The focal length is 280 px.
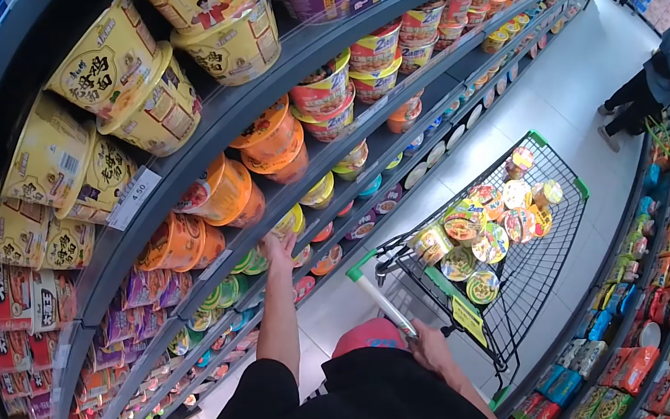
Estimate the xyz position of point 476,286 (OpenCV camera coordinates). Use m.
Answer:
(0.525, 0.294, 0.910)

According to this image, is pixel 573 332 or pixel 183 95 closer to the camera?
pixel 183 95

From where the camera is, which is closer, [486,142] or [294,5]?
[294,5]

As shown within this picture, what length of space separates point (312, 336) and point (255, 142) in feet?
4.217

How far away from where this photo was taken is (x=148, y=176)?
287 millimetres

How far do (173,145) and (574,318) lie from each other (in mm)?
2021

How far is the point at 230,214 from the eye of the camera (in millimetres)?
484

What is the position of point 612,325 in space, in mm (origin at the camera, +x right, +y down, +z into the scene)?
(1551, 672, 842)

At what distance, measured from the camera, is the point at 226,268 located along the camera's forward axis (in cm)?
61.1

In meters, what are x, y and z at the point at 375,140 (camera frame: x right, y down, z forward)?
(0.125, -0.215, 0.840)

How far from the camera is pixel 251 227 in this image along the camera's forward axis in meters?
0.578

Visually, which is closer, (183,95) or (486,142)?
(183,95)

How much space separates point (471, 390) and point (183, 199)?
2.094 ft

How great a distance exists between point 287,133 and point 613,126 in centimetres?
247.5

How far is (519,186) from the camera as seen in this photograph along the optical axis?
926 millimetres

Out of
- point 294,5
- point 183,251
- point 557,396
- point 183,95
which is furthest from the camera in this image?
point 557,396

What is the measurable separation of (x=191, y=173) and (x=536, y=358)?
188.2 cm

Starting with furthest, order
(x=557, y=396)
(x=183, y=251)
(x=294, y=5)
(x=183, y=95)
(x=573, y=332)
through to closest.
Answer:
(x=573, y=332) > (x=557, y=396) > (x=183, y=251) > (x=294, y=5) > (x=183, y=95)

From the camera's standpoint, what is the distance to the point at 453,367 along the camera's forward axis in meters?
0.467

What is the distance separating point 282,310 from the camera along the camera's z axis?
1.693 ft

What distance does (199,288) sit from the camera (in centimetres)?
57.2

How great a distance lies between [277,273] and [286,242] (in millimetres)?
168

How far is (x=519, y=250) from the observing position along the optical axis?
976mm
